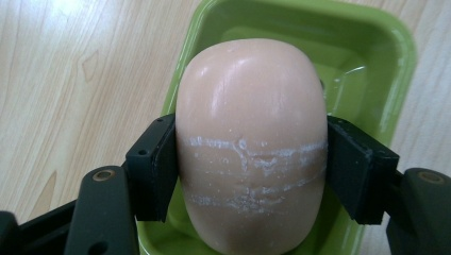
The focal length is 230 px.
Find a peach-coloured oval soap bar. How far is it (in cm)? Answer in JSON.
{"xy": [251, 126], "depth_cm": 6.7}
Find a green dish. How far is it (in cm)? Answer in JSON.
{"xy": [354, 40], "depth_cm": 10.2}
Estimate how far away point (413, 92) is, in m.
0.118
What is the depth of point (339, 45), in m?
0.109
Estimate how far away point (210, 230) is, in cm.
7.8
